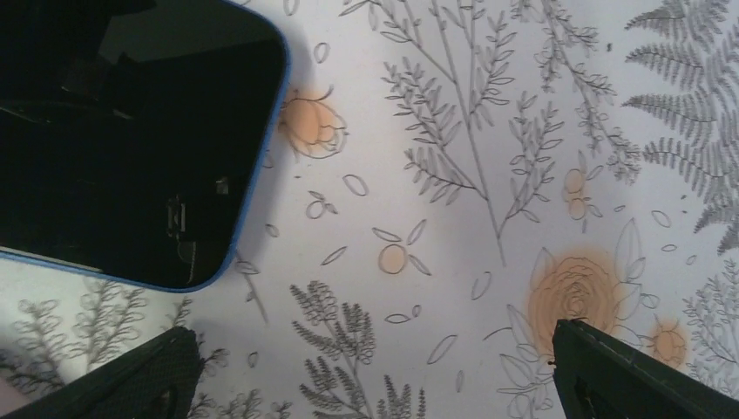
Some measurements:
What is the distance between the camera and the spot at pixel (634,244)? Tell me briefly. 150 millimeters, roughly.
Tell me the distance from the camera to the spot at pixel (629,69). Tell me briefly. About 148 millimeters from the camera.
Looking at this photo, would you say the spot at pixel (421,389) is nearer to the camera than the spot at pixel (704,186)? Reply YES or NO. YES
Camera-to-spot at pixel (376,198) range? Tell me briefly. Approximately 114 millimeters.
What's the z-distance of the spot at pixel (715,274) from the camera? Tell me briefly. Roughly 166 millimeters from the viewpoint.
